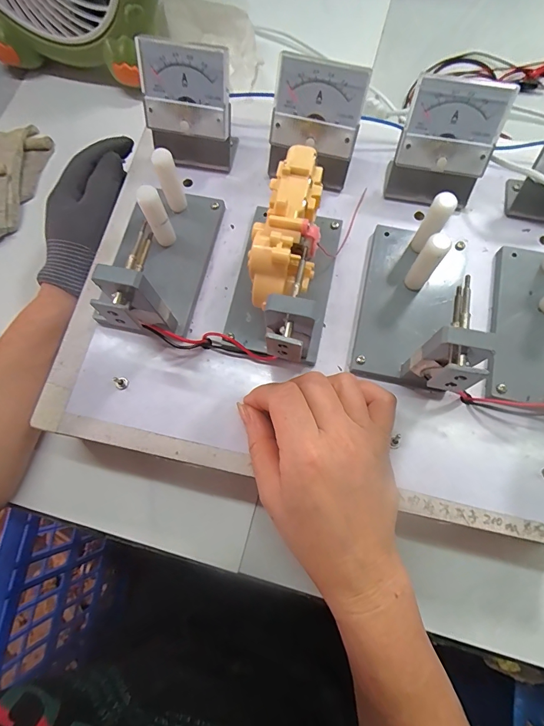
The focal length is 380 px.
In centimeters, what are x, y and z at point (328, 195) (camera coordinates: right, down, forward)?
(4.6, -13.7, 31.2)

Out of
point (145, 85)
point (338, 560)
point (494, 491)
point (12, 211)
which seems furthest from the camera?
point (12, 211)

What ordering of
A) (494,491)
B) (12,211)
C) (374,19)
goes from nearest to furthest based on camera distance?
(494,491), (12,211), (374,19)

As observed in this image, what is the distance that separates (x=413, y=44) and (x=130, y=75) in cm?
32.9

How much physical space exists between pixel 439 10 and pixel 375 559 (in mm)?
612

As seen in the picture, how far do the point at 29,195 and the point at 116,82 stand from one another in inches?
6.58

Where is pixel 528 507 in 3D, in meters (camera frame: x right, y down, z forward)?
(0.166, 0.093, 0.246)

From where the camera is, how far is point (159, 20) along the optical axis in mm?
393

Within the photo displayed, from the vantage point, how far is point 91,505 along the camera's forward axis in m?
0.310

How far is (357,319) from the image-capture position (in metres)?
0.282

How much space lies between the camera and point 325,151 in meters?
0.285

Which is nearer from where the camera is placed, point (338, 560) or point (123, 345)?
point (338, 560)

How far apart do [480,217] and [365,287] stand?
0.117m

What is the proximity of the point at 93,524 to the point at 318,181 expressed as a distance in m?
0.308

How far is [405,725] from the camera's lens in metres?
0.207

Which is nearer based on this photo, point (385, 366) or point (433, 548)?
point (385, 366)

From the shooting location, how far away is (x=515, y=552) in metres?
0.299

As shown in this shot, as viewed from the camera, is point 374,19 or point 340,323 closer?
point 340,323

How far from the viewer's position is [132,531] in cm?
30.9

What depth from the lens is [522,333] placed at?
268 mm

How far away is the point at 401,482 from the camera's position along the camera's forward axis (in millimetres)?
252

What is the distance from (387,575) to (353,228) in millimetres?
245

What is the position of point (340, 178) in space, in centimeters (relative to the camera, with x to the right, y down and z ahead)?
(5.5, -14.8, 30.7)
